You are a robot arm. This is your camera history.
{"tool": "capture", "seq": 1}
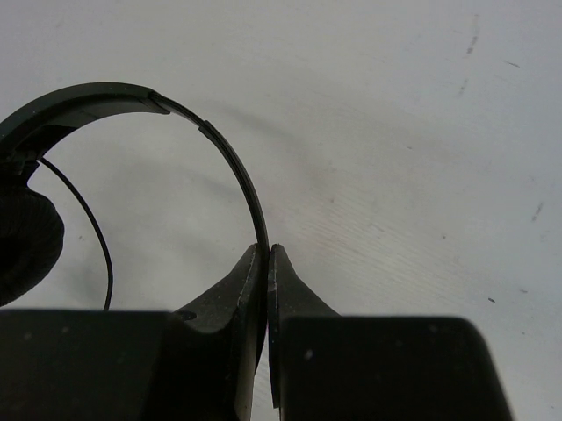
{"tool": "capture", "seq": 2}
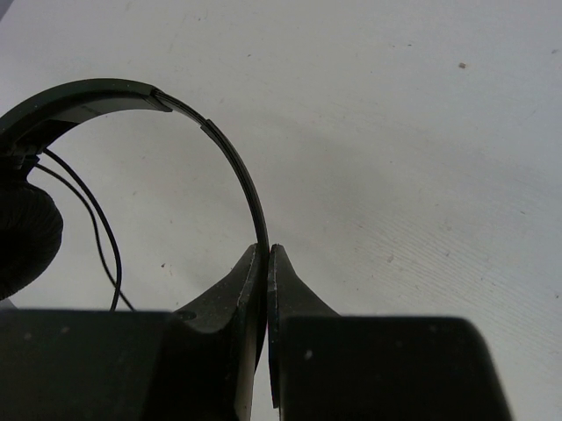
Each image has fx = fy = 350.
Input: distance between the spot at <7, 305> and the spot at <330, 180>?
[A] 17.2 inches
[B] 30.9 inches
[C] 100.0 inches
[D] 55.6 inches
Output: A
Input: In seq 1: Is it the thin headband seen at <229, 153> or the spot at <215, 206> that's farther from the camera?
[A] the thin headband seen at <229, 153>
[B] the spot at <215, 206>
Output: B
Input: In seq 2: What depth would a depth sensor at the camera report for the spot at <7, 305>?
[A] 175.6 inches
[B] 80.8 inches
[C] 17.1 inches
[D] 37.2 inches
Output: C
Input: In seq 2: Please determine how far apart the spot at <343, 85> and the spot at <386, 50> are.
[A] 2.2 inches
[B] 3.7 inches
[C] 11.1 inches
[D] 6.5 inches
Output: A
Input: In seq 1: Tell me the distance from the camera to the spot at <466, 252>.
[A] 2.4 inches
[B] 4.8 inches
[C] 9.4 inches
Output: C
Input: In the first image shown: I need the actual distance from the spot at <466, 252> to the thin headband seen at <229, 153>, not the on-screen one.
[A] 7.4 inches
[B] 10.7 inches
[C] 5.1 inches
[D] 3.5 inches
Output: A
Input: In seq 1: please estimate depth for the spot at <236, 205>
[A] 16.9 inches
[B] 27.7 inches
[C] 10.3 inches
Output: C
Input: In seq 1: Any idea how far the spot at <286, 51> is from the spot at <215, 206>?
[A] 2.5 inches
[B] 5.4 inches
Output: B
